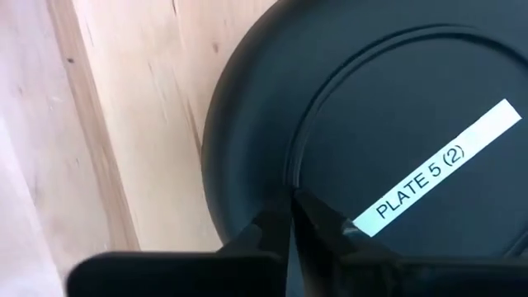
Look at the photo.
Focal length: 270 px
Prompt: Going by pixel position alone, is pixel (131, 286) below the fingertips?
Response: Yes.

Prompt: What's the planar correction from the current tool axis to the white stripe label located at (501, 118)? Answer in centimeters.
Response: To line the gripper up with the white stripe label located at (501, 118) in its own frame, it should move 9.8cm to the right and 2.6cm up.

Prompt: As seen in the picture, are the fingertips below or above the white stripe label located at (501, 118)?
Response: In the picture, the fingertips are below the white stripe label located at (501, 118).

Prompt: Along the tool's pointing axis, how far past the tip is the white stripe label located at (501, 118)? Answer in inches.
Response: The white stripe label located at (501, 118): 0.9in.

